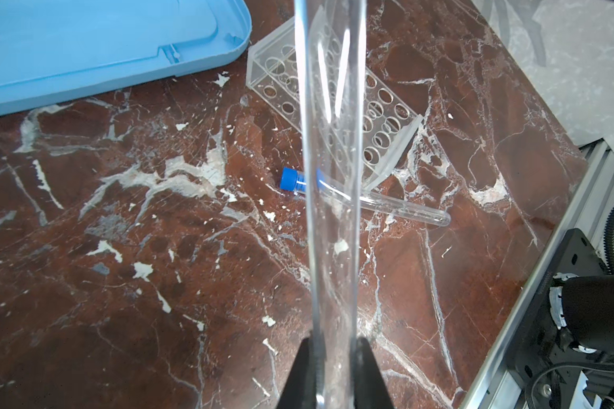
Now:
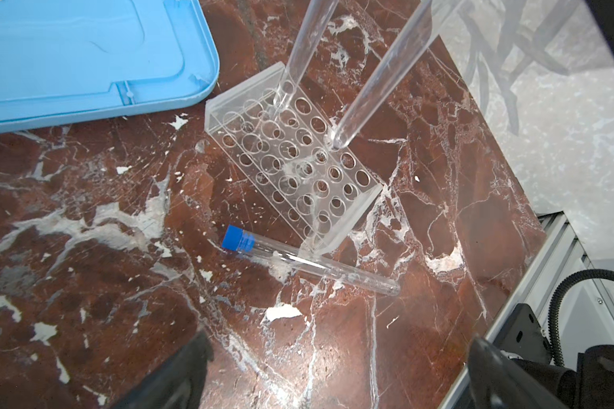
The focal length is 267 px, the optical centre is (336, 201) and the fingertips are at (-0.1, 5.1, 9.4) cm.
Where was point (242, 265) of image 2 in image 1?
[300, 206]
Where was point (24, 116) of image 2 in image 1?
[91, 83]
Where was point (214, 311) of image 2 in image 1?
[282, 247]
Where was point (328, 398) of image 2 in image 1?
[397, 322]
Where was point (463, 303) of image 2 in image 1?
[512, 232]
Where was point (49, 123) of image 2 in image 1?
[112, 87]
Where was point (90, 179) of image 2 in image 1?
[155, 137]
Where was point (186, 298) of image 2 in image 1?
[256, 237]
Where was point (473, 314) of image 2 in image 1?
[524, 242]
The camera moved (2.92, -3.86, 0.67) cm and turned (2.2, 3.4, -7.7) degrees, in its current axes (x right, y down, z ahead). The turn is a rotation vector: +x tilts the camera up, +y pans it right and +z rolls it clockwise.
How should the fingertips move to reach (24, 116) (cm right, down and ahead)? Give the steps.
In image 1: (91, 83)
Lens distortion: small
Corrected for the turn = (91, 83) rotated by (-2.2, -3.4, 7.7) degrees = (84, 55)
Shift in y = 55 - 116 = -61 px
Pixels from centre = 55 - 201 = -146 px
Depth = (focal length * move down - pixels from centre * move ahead) / shift = (267 * (-3.86) - (-146) * 0.67) / (-61) = (-1030.62 - (-97.82)) / (-61) = -932.8 / (-61) = 15.3 cm
Right of the camera: about -18.0 cm
Down from the camera: about -4.6 cm
From the fingertips = (right, down, depth) - fingertips = (-18.0, -4.6, 15.3) - (-0.1, 5.1, 9.4) = (-17.9, -9.7, 5.9) cm
Is that point where the fingertips would close? no
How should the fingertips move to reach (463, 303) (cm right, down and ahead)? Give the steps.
In image 1: (512, 232)
Lens distortion: small, but non-square pixels can throw off triangulation
Depth by eye: about 29.6 cm
Right of the camera: about 14.1 cm
Down from the camera: about 10.6 cm
From the fingertips = (right, down, depth) - fingertips = (14.1, 10.6, 29.6) - (-0.1, 5.1, 9.4) = (14.2, 5.5, 20.2) cm
Is that point where the fingertips would close? no
